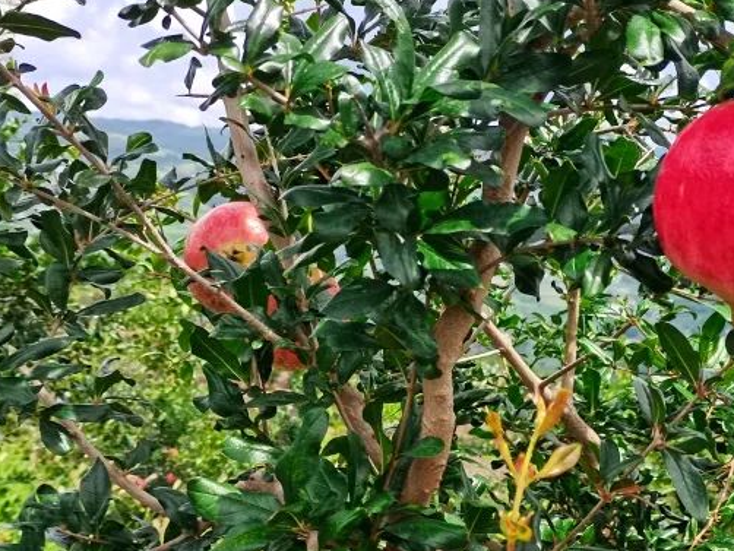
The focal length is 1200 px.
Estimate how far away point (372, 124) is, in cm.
53.5
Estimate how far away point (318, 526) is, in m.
0.58
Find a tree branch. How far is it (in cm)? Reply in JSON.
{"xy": [538, 383], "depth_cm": 62.9}
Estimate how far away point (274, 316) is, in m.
0.67
